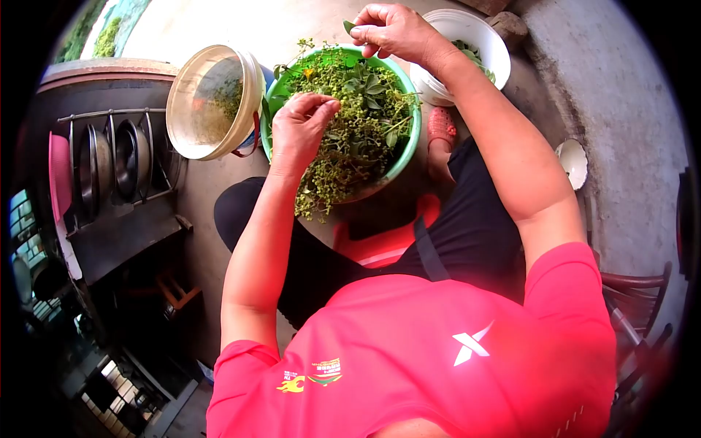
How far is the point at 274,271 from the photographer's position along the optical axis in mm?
290

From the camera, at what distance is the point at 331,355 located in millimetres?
206

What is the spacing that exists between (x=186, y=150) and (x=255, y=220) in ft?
1.342

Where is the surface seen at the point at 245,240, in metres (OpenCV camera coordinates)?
(-0.145, 0.024, 0.278)

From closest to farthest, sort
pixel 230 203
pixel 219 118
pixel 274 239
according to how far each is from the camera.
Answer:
pixel 274 239, pixel 230 203, pixel 219 118

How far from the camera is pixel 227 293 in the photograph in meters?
0.270

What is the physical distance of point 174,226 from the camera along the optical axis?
0.879 metres

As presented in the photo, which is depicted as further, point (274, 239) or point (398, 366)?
point (274, 239)

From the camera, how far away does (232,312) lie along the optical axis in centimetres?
25.5

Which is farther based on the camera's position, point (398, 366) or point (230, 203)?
point (230, 203)

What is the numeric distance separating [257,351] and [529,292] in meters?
0.305

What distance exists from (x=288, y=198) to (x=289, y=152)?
60 millimetres

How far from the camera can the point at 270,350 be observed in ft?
0.741

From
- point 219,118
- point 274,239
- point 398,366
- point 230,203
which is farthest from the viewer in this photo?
point 219,118

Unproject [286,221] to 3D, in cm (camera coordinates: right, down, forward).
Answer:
(-9.1, -0.2, 29.9)

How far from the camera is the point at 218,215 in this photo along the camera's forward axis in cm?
36.0

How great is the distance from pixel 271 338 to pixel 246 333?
36 mm

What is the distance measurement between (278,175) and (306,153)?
0.147 feet

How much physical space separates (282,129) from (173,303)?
1.194 metres

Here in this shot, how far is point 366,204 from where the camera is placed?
81.5 centimetres

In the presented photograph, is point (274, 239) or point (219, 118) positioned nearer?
point (274, 239)

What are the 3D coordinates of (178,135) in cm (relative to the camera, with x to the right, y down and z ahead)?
(-48.5, -24.3, 44.7)

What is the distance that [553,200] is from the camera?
169mm
